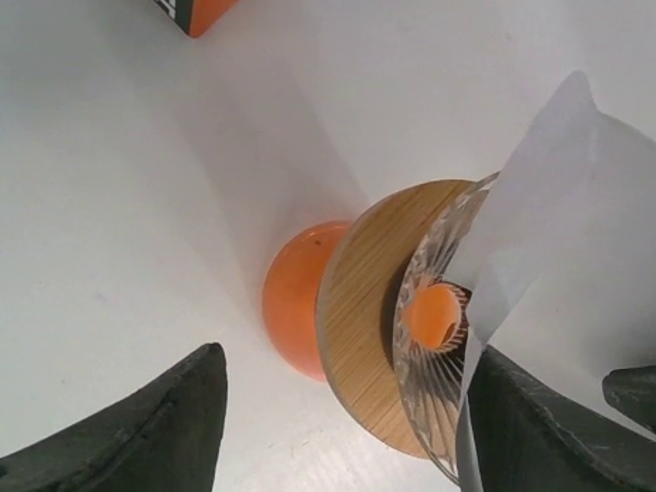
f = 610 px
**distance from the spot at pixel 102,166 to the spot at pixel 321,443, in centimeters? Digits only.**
19.1

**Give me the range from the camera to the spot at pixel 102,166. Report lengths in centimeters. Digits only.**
31.3

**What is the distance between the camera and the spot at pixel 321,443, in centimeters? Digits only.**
34.3

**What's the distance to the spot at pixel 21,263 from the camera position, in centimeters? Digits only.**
30.0

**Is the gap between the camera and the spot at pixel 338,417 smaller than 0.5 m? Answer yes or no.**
yes

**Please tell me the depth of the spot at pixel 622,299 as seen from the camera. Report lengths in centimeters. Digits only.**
13.7

